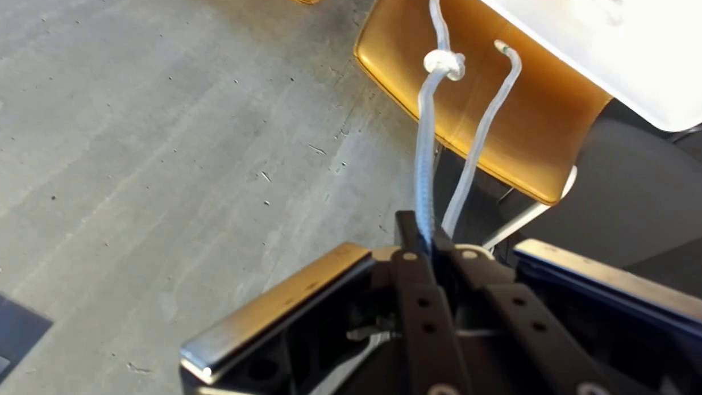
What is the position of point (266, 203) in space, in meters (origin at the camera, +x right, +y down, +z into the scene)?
(-0.101, 0.007, 0.496)

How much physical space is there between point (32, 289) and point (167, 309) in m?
0.11

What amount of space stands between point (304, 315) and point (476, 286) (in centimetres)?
4.5

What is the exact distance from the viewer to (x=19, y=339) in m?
0.33

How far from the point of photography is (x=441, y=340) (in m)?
0.08

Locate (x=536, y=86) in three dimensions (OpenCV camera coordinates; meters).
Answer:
(0.279, -0.167, 0.630)

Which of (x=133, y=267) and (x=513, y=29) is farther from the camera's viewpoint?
(x=513, y=29)

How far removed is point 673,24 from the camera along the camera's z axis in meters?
0.60

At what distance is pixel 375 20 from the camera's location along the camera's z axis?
0.55 meters

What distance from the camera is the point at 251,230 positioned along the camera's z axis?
471mm

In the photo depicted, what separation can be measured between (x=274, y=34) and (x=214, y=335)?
2.046 feet

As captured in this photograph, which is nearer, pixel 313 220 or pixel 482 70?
pixel 313 220

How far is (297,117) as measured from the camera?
0.58 m

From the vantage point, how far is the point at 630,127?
1.05 m

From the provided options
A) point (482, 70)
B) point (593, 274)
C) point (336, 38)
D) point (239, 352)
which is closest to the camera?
point (239, 352)

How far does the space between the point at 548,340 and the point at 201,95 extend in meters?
0.52

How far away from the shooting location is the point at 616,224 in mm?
1257
